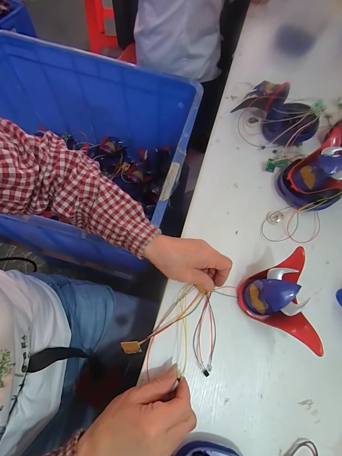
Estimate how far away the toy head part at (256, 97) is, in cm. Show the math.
Endpoints: (231, 113), (279, 84)
Actual size ≈ 12.1 cm
Size in pixels = √((279 - 231)² + (113 - 84)²) = 56 px
Focal length ≈ 230 px
Depth = focal length × actual size / size in pixels = 230 × 12.1 / 56 = 49.7 cm
